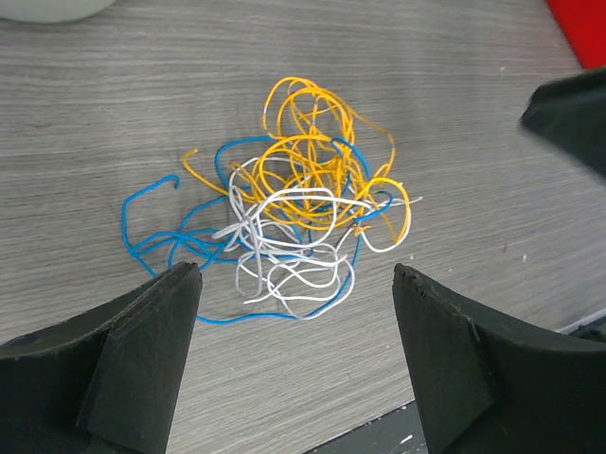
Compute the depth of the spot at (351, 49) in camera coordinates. around 11.0 in
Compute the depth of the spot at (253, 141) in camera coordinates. around 9.8 in
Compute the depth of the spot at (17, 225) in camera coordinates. around 7.6 in
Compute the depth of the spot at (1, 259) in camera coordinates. around 7.5 in
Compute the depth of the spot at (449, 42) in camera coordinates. around 12.8 in
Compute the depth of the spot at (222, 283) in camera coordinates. around 9.6 in
